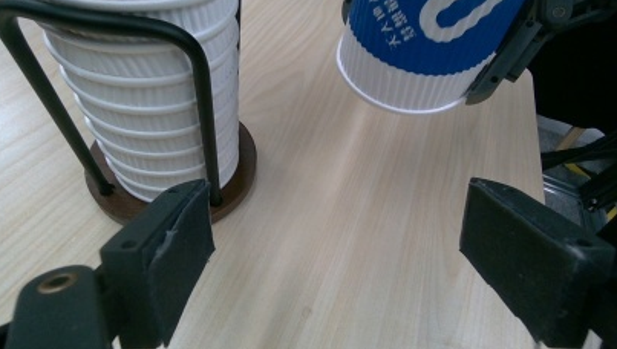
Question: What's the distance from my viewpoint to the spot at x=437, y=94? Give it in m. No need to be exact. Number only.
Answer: 0.15

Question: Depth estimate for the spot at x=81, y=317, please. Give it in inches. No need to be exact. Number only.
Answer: 2

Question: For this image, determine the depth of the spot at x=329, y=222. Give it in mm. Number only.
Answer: 226

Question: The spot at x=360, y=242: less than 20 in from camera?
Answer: Yes.

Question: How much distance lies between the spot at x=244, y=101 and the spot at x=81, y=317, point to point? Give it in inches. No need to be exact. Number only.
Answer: 10

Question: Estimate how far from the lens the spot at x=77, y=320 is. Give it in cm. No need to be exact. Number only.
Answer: 5

